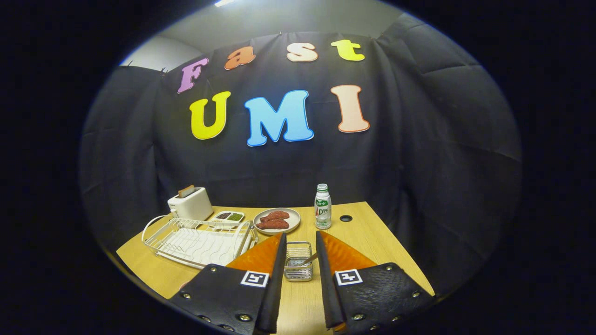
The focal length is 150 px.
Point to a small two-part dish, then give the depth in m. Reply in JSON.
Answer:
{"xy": [229, 217], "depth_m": 0.638}

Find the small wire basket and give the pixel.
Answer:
(298,261)

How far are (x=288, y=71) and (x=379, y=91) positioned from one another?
512 mm

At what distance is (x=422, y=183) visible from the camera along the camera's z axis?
570 mm

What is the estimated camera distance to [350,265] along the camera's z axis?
0.077 m

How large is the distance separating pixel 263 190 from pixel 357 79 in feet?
2.850

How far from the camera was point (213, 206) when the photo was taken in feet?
2.629

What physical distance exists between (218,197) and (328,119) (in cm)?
78.1

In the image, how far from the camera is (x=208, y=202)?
67.6 centimetres

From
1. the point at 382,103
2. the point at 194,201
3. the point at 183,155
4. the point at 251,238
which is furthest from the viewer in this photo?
the point at 183,155

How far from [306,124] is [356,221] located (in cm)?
55.6

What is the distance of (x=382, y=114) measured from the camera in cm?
67.4

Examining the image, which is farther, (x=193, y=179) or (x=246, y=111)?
(x=193, y=179)

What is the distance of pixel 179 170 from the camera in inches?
29.72

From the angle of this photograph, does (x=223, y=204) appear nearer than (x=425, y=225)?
No

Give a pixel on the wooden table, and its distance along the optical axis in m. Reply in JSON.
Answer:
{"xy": [373, 242], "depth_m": 0.412}

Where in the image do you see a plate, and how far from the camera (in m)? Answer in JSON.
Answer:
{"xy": [277, 220], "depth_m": 0.596}

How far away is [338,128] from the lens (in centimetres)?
70.1

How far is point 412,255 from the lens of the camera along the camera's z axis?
541 millimetres

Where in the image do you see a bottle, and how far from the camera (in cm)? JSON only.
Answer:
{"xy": [322, 206], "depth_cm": 51.6}

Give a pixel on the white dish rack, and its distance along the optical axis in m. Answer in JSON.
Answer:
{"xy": [200, 242], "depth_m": 0.426}

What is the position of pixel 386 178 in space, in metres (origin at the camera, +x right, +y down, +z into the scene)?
(0.462, 0.034, 0.755)

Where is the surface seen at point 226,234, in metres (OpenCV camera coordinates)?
(-0.295, 0.273, 0.495)
